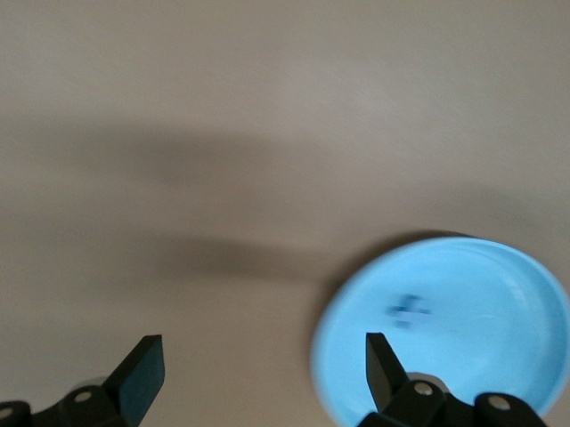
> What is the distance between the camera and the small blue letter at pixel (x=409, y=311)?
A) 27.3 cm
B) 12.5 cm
A
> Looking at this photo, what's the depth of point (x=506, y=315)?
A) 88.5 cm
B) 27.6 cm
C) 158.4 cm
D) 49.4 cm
B
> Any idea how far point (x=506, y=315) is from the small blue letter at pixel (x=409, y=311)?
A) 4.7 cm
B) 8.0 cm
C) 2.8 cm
B
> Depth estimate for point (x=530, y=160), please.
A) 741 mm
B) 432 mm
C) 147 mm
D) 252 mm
D
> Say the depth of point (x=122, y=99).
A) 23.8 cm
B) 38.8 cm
A
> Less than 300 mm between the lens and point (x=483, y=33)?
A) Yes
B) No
A
